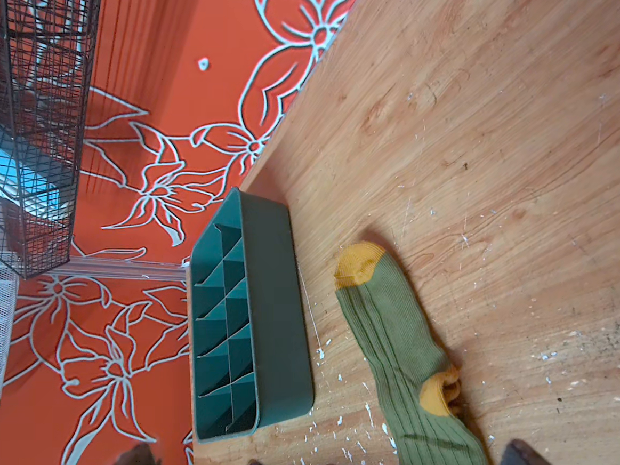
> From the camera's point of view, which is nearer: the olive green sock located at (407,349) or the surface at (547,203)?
The surface at (547,203), it seems.
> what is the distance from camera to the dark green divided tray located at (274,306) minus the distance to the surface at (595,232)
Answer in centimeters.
by 24.1 cm
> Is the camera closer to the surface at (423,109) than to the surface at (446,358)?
nope
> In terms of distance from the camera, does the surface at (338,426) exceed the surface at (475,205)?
yep
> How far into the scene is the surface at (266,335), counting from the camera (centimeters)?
It's 43.2 cm away.
